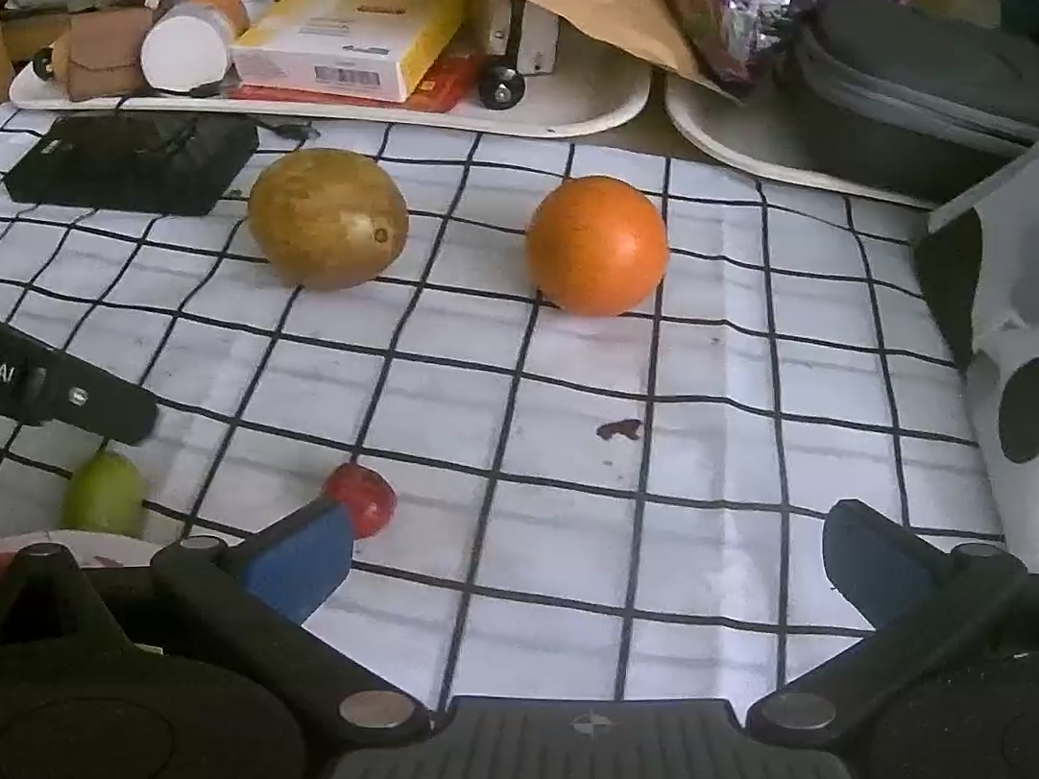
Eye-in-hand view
Which way would a fan aimed from the orange near (596, 245) at the small red fruit near (377, 513) push the air, right or left as seen by the camera?
=> Left
If you crop this photo from the top edge downward, is the small red fruit near (377, 513) the last of the two to be cut away, compared with the orange near (596, 245)?
=> Yes
If you average the pixel positions of the orange near (596, 245) and the small red fruit near (377, 513), is the result to the right or left of the orange near (596, 245)?
=> Left
If a printer prints this photo starting from its bottom edge, which of the orange near (596, 245) or the small red fruit near (377, 513) gets printed first?
=> The small red fruit
